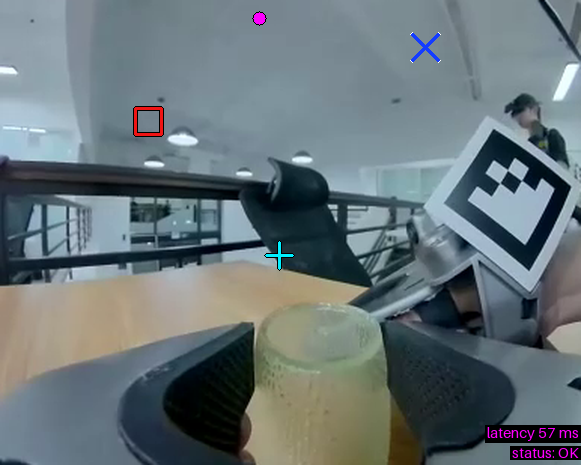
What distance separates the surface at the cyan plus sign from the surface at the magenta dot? 3.23 metres
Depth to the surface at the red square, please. 4.27 metres
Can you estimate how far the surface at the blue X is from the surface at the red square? 5.56 metres
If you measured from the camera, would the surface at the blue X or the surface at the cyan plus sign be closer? the surface at the cyan plus sign
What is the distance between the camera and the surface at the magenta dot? 2.20 metres
